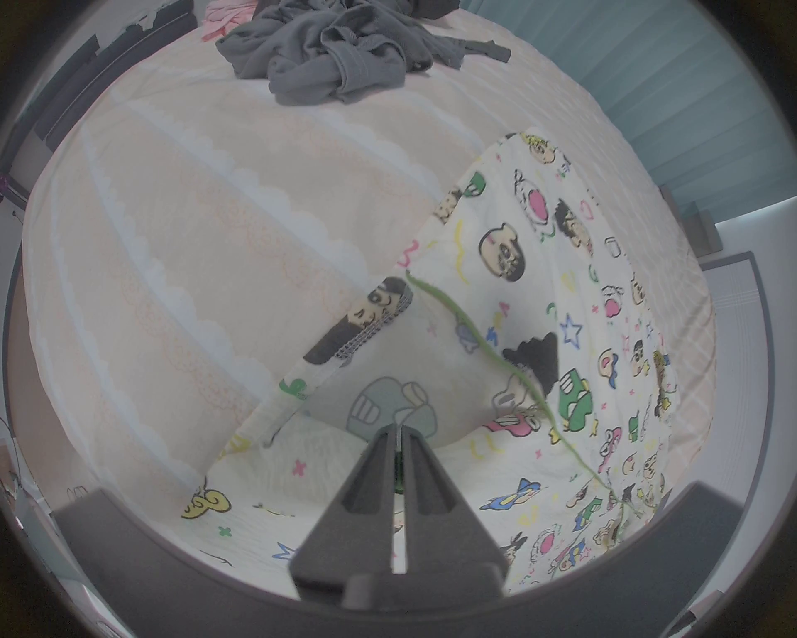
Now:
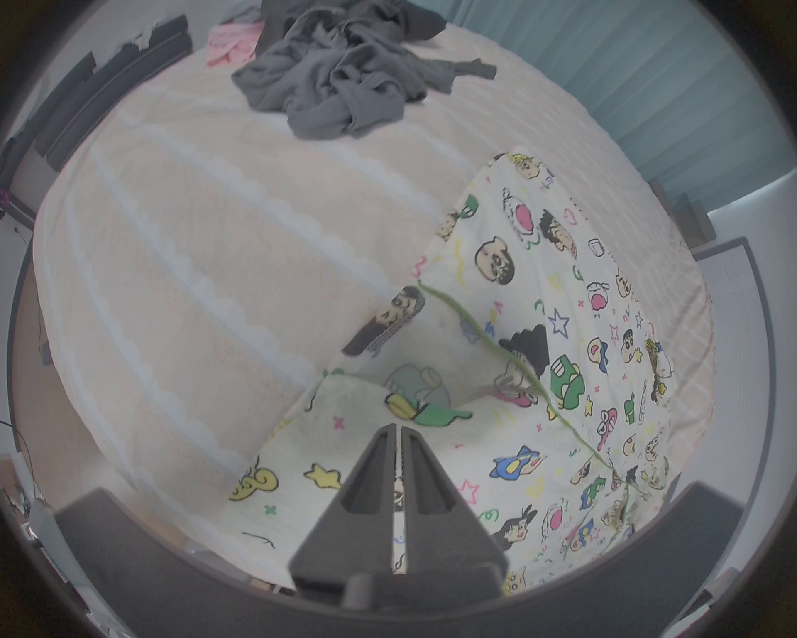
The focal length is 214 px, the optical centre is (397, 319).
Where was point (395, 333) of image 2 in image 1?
[372, 337]
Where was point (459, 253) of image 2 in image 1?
[460, 239]
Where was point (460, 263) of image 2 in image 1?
[460, 251]
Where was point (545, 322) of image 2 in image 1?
[557, 329]
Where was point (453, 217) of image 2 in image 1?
[455, 195]
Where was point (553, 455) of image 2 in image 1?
[551, 483]
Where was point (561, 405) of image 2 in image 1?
[566, 427]
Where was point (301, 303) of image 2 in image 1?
[258, 295]
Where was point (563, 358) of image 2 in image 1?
[573, 372]
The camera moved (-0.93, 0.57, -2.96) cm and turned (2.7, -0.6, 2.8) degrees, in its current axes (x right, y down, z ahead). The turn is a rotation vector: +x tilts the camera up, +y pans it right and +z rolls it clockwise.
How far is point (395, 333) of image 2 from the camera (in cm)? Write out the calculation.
Same point in image 1: (372, 337)
Lens distortion: small
Without the rotation = (372, 337) rotated by (-2.7, 0.6, -2.8) degrees = (375, 348)
Shift in x = 375 - 395 = -20 px
Pixels from centre = 375 - 397 = -22 px
Depth = (focal length * move right - pixels from centre * move ahead) / shift = (214 * (-0.93) - (-22) * (-2.96)) / (-20) = (-199.02 - 65.12) / (-20) = -264.14 / (-20) = 13.2 cm
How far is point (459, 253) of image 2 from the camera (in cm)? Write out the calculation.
Same point in image 1: (460, 239)
Lens distortion: small
Without the rotation = (460, 239) rotated by (-2.7, 0.6, -2.8) degrees = (458, 247)
Shift in y = 247 - 253 = -6 px, too small to triangulate
Depth ≈ 15.1 cm
